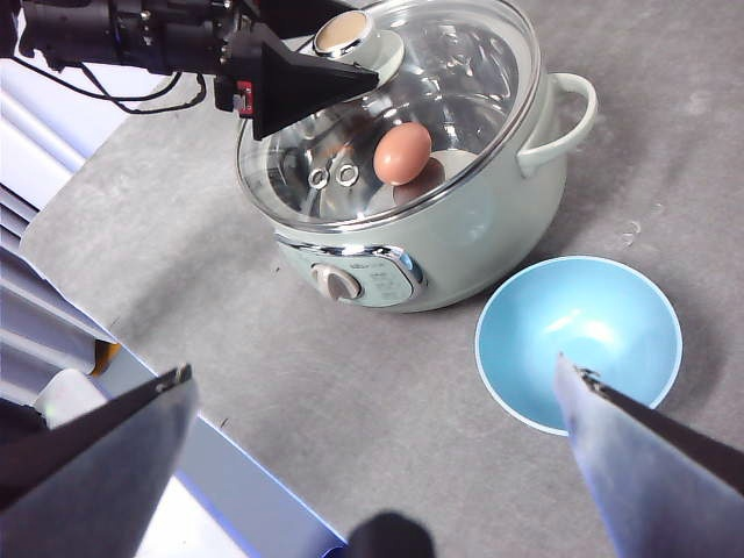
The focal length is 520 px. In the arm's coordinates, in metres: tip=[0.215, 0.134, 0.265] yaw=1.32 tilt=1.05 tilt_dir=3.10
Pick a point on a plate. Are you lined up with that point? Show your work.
Plate: at (578, 342)
Going straight down, the gripper lands at: (516, 551)
Offset right in the image ≈ 0.063 m
Offset up in the image ≈ 0.125 m
Image right, in the arm's axes = (cos(yaw), sin(yaw)) = (cos(1.32), sin(1.32)) = (0.248, 0.969)
Image up, in the arm's axes = (-sin(yaw), cos(yaw)) = (-0.969, 0.248)
Move = offset right * image right + offset up * image up = 0.063 * (0.248, 0.969) + 0.125 * (-0.969, 0.248) = (-0.106, 0.092) m
New position = tip + move = (0.215, 0.134) + (-0.106, 0.092) = (0.109, 0.226) m
Length of the move = sqrt((-0.106)^2 + 0.092^2) = 0.140 m
Lined up (within 0.02 m)? 0.140 >= 0.02, so no
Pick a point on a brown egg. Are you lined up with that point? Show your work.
Brown egg: at (403, 154)
Going straight down, the gripper lands at: (516, 551)
Offset right in the image ≈ -0.037 m
Offset up in the image ≈ 0.275 m
Image right, in the arm's axes = (cos(yaw), sin(yaw)) = (cos(1.32), sin(1.32)) = (0.248, 0.969)
Image up, in the arm's axes = (-sin(yaw), cos(yaw)) = (-0.969, 0.248)
Move = offset right * image right + offset up * image up = -0.037 * (0.248, 0.969) + 0.275 * (-0.969, 0.248) = (-0.276, 0.032) m
New position = tip + move = (0.215, 0.134) + (-0.276, 0.032) = (-0.061, 0.166) m
Length of the move = sqrt((-0.276)^2 + 0.032^2) = 0.278 m
Lined up (within 0.02 m)? 0.278 >= 0.02, so no
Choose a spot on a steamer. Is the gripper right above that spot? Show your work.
Steamer: at (465, 231)
Going straight down, the gripper lands at: (516, 551)
Offset right in the image ≈ 0.007 m (measured parallel to the ground, though from here the point appears left of the landing spot)
Offset up in the image ≈ 0.172 m
Image right, in the arm's axes = (cos(yaw), sin(yaw)) = (cos(1.32), sin(1.32)) = (0.248, 0.969)
Image up, in the arm's axes = (-sin(yaw), cos(yaw)) = (-0.969, 0.248)
Move = offset right * image right + offset up * image up = 0.007 * (0.248, 0.969) + 0.172 * (-0.969, 0.248) = (-0.165, 0.049) m
New position = tip + move = (0.215, 0.134) + (-0.165, 0.049) = (0.050, 0.183) m
Length of the move = sqrt((-0.165)^2 + 0.049^2) = 0.172 m
Lined up (within 0.02 m)? 0.172 >= 0.02, so no
